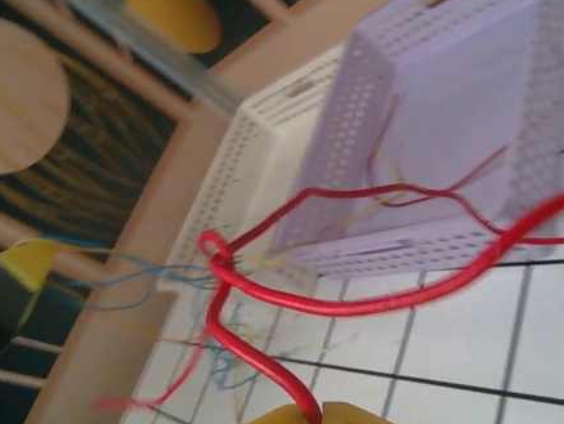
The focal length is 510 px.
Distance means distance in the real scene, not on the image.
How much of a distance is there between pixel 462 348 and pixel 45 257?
12.68 inches

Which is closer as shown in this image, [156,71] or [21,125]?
[21,125]

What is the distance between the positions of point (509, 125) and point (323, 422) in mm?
444

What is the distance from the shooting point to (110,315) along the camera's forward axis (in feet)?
2.80

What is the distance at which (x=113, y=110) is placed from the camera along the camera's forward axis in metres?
0.92

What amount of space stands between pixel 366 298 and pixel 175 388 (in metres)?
0.34

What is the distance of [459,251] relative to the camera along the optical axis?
0.39 meters

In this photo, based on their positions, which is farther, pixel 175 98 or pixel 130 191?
pixel 175 98

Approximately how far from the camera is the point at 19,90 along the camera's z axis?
838mm

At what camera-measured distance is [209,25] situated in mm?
894

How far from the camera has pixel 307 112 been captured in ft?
2.57

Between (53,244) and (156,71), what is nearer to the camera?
(53,244)

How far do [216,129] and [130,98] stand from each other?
0.571ft

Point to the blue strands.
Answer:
(152,272)

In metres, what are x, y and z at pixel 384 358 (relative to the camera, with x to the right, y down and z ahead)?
(0.089, 0.128, 0.432)

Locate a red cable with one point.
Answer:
(283, 300)

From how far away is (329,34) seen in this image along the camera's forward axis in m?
0.81

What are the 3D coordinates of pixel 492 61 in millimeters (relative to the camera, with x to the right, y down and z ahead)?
(218, -156, 526)

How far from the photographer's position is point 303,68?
0.71 meters
